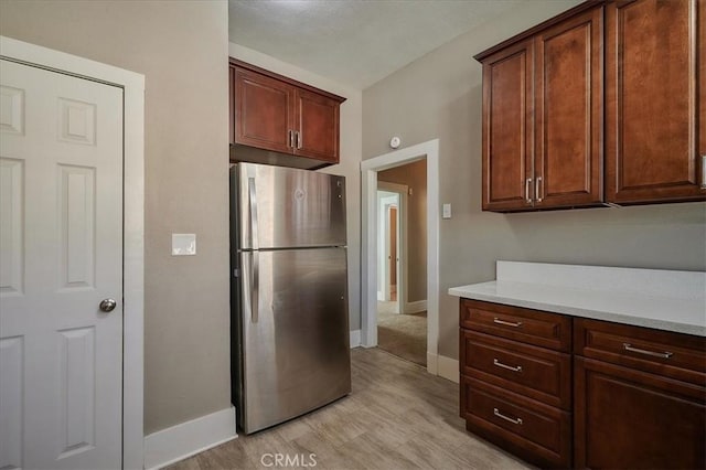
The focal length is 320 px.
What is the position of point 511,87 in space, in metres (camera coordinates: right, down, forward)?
(0.99, -0.92, 1.98)

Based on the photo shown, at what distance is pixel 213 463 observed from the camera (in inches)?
67.9

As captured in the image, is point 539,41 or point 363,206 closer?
point 539,41

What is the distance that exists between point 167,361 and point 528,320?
6.39 ft

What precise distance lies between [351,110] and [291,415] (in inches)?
120

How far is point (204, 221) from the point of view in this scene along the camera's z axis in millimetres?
1875

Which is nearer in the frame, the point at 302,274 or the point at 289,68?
the point at 302,274

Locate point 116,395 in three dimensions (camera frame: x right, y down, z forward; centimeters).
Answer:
(-119, 81, 160)

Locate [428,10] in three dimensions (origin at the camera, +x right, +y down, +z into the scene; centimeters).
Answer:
(56, -167, 236)

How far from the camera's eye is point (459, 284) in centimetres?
268

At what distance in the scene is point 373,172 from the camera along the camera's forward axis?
359cm

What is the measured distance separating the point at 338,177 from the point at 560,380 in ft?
5.91

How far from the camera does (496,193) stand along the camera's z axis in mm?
2080

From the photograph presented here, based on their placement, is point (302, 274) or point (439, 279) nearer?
point (302, 274)

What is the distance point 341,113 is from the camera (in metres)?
3.52

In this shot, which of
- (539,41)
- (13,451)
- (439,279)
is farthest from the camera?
(439,279)

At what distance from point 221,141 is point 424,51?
6.79ft

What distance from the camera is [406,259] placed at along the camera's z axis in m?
5.25

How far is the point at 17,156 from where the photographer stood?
1.38m

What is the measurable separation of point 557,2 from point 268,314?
2.82 metres

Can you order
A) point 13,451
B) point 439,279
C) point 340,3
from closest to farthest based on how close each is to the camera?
point 13,451
point 340,3
point 439,279

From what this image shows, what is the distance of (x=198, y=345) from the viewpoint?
185 centimetres

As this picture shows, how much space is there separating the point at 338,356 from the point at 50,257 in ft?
5.77
